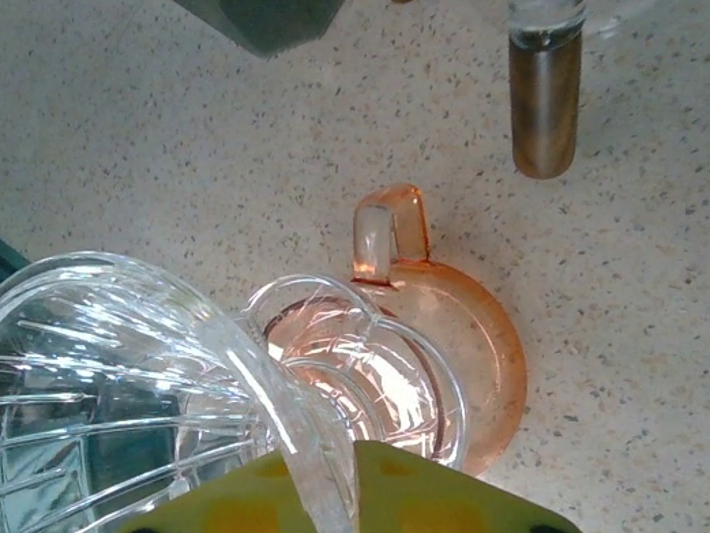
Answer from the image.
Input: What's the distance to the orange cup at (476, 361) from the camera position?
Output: 24.5 cm.
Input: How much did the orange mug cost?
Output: Can't tell from the photo.
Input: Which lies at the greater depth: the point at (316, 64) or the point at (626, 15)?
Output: The point at (316, 64).
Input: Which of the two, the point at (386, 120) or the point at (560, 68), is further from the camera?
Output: The point at (386, 120).
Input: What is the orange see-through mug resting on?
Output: A speckled, light-coloured surface.
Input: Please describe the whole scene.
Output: A clear, ribbed, cone-like piece is held close to the camera at the lower left, partly overlapping an orange see-through mug with a handle. They are seen above a pale speckled surface. A narrow clear and brown object is at the upper right, and part of a dark green object shows at the top edge.
